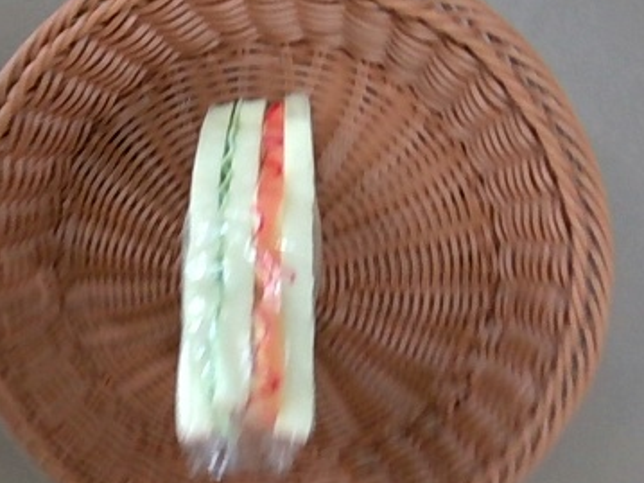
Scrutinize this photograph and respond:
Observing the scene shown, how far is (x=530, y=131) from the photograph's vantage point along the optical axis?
29.4cm

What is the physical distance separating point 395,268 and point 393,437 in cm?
9.1

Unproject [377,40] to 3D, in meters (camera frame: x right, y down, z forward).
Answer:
(0.022, -0.083, 0.308)

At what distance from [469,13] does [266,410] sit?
165mm

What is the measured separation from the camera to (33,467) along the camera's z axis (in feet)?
1.279

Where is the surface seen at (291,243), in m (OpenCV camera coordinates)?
(-0.012, 0.001, 0.272)

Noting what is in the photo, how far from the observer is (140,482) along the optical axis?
35.1 cm

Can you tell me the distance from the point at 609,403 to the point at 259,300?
218mm

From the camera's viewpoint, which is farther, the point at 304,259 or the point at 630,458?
the point at 630,458

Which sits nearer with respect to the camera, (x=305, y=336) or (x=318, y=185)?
(x=305, y=336)

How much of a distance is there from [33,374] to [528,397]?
0.791 ft

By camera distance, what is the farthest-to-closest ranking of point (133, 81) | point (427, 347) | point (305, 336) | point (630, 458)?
1. point (630, 458)
2. point (427, 347)
3. point (133, 81)
4. point (305, 336)

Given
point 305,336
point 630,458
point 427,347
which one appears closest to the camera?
point 305,336

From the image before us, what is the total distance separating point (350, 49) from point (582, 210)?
11.9cm

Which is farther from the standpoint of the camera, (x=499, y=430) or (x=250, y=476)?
(x=250, y=476)

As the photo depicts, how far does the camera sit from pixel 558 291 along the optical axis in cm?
31.4

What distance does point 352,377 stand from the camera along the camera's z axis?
1.188ft

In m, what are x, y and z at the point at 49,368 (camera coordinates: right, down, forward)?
(-0.142, 0.066, 0.344)

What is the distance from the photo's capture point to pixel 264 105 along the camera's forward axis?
31.2cm

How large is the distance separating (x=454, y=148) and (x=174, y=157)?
0.130 metres

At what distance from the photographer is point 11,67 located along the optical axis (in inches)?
11.20

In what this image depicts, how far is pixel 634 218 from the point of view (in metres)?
0.354

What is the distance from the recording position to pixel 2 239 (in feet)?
1.048
